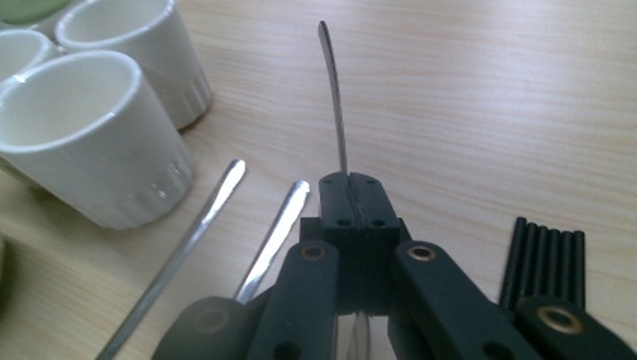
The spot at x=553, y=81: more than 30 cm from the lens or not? No
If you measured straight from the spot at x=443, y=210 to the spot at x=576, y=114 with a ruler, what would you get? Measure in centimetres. 11.0 cm
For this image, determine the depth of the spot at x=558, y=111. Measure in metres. 0.196 m
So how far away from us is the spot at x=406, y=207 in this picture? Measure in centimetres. 16.7 cm
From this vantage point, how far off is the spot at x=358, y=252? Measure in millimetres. 80 mm
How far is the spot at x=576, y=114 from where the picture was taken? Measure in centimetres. 19.3 cm
